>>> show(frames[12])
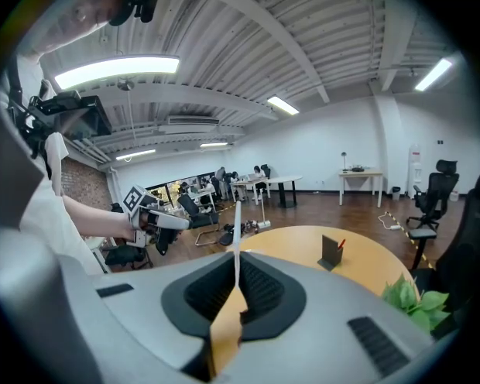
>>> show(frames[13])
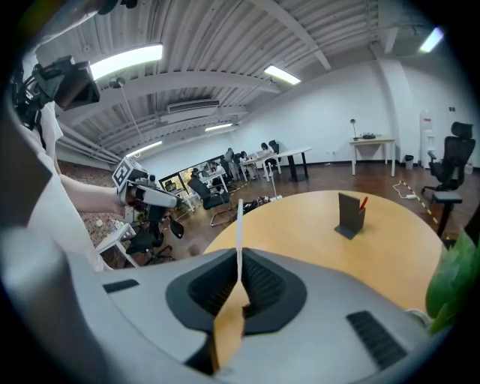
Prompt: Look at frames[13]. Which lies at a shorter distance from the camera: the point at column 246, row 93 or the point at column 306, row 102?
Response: The point at column 306, row 102

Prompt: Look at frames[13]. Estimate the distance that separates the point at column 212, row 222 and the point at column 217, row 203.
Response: 58 cm

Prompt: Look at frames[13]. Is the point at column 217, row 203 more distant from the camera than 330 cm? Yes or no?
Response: No

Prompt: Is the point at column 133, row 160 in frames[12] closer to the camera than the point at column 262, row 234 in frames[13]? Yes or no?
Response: No

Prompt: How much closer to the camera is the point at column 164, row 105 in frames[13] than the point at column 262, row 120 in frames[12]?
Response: 192 cm

